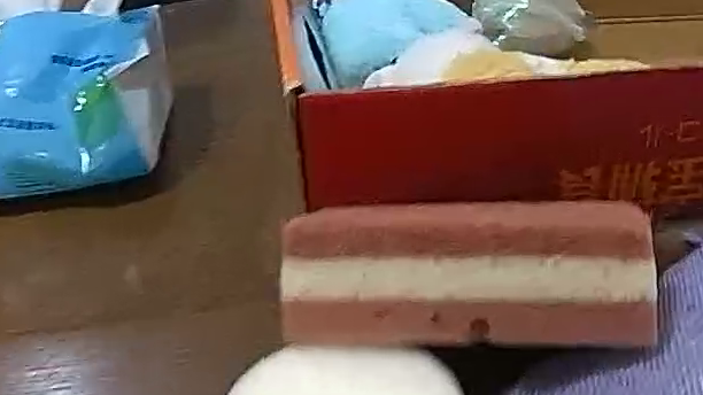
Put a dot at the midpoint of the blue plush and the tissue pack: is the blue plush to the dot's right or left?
right
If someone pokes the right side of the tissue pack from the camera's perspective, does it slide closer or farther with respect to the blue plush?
farther
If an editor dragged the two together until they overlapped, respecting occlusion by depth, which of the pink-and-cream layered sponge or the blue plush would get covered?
the blue plush
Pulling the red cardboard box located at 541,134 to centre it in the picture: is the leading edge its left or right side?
left
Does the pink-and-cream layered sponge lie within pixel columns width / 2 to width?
yes
